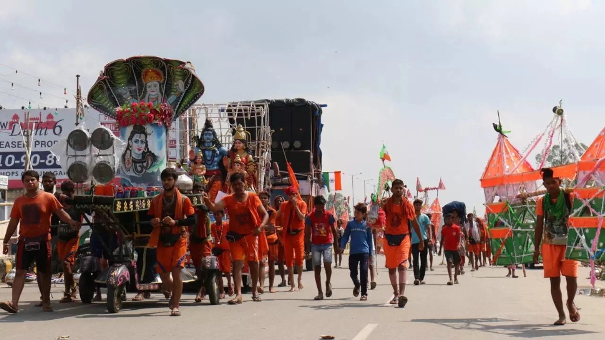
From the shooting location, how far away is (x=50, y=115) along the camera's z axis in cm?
5106

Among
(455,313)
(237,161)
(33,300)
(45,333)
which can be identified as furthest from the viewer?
(237,161)

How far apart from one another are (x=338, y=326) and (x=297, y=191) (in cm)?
616

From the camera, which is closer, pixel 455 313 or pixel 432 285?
pixel 455 313

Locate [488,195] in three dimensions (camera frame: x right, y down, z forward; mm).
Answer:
(4133, 560, 17781)

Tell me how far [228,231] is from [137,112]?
3743mm

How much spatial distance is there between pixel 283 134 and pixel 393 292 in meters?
14.3

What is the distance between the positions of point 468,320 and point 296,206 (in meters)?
5.53

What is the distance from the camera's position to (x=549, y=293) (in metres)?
15.3

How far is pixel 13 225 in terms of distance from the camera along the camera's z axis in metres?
11.1

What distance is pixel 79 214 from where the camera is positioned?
12.5 meters

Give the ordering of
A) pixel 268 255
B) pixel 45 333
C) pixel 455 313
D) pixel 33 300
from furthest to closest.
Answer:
1. pixel 268 255
2. pixel 33 300
3. pixel 455 313
4. pixel 45 333

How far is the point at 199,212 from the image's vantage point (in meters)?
12.4

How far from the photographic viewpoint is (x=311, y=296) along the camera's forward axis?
14.2 meters

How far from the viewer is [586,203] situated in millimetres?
12461

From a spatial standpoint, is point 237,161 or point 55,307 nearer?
point 55,307

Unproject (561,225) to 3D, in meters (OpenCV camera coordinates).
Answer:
(3.14, 0.67, 9.71)

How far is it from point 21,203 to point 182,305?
9.66ft

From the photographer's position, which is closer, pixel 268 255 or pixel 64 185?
pixel 64 185

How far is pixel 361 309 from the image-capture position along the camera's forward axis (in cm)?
1174

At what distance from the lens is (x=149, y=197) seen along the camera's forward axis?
1147 centimetres

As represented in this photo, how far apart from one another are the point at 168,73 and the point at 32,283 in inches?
252

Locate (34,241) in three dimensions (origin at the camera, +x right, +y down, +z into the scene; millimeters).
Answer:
(-3721, 995, 11148)
